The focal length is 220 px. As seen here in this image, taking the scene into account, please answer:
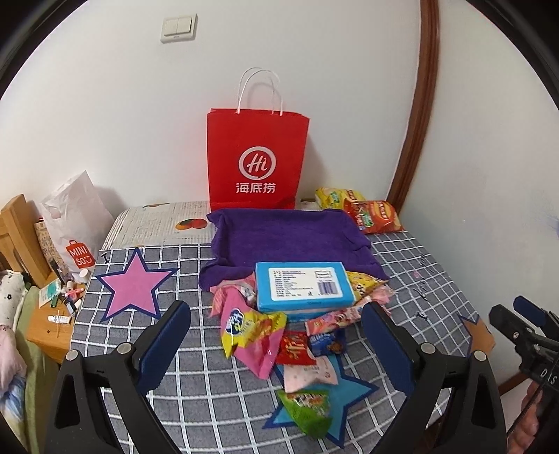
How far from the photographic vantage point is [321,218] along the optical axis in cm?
56.8

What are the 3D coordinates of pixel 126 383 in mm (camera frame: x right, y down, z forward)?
(-48, 46, 45)

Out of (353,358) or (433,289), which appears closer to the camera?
(353,358)

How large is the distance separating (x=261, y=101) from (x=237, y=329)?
0.536 meters

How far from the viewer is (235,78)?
1.390ft

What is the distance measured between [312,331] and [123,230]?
0.513 meters

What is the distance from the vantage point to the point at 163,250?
42.7 centimetres

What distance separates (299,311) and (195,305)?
0.177m

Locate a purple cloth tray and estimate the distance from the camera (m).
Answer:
(285, 233), 0.528 m

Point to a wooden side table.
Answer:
(52, 331)

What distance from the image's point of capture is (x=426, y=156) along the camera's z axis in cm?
61.3

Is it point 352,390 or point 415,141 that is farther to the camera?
point 415,141

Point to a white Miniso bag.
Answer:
(74,227)

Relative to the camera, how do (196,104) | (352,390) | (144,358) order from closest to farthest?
(144,358)
(352,390)
(196,104)

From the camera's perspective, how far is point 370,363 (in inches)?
11.08

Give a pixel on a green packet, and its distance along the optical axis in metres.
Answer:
(309, 407), 0.200 metres

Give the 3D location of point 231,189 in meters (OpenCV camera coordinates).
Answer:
(-0.108, -0.128, 0.506)

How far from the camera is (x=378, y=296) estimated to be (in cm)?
36.2

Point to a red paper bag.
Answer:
(256,157)

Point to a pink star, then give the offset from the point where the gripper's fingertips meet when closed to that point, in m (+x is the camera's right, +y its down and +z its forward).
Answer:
(132,282), offset (-0.283, 0.045, 0.222)

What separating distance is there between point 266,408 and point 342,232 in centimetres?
44.5

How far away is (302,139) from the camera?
0.455 metres

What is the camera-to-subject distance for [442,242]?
0.600 metres
